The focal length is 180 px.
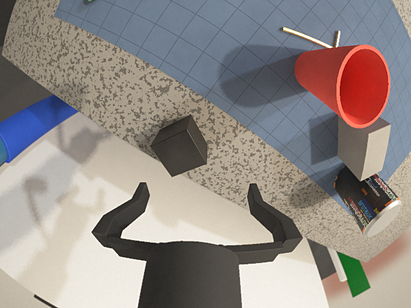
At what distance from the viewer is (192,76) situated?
0.573ft

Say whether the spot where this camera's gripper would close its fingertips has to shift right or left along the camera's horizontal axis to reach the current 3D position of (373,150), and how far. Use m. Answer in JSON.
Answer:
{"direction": "right", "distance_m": 0.200}

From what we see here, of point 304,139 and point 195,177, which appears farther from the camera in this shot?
point 195,177

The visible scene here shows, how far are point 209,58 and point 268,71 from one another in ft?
0.209

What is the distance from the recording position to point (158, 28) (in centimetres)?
14.7

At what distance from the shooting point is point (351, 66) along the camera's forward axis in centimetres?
11.7

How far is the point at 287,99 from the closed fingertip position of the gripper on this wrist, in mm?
141

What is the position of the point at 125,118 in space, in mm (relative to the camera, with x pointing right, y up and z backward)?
(-97, 43, -201)

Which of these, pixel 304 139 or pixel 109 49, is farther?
pixel 304 139

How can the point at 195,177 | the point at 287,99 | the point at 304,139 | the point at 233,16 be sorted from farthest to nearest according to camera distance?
the point at 195,177
the point at 304,139
the point at 287,99
the point at 233,16

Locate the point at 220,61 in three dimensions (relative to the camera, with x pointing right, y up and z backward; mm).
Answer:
(15, 94, -166)

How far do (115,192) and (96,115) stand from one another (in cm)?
35.6

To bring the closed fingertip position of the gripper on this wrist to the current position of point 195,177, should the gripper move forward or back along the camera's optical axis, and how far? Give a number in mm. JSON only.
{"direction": "forward", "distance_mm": 86}

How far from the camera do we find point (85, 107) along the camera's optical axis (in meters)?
0.192

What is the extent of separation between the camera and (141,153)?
0.691m

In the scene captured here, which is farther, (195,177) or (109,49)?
(195,177)

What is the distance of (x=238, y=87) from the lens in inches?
7.07

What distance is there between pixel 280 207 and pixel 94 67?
0.341 m

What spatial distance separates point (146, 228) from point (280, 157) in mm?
415

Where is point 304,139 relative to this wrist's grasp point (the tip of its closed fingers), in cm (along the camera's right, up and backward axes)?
(13.5, 5.3, -4.9)

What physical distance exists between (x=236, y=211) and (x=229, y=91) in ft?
2.340

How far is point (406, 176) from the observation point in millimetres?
250

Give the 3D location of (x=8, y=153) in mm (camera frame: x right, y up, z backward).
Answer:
(-402, 2, -209)

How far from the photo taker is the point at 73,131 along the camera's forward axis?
0.518 m

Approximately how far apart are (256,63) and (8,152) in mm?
465

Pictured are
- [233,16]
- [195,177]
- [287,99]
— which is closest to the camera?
[233,16]

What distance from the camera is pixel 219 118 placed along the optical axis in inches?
7.88
